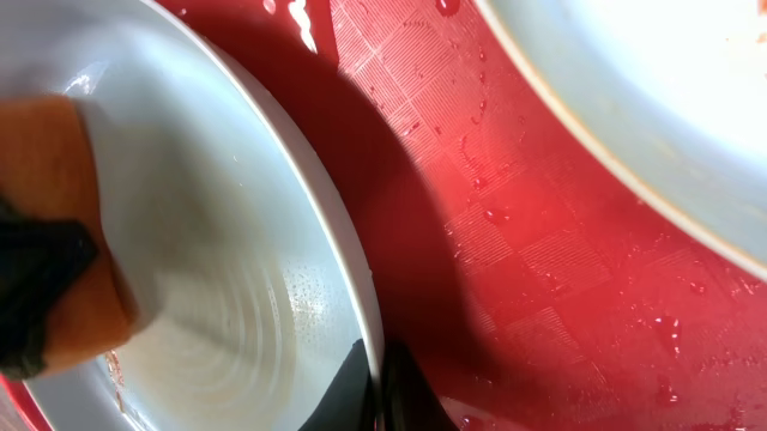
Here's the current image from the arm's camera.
Question: What's the sideways correction so the jaws line up with the plate at (230,232)?
Answer: Left by 4.3 cm

Question: Estimate the vertical offset, in the gripper's own frame, from the end-effector axis to the plate at (230,232).
Answer: Up by 1.9 cm

Question: What distance along the pointing axis separates the jaws from the plate at (230,232)?
Answer: Roughly 2.8 cm

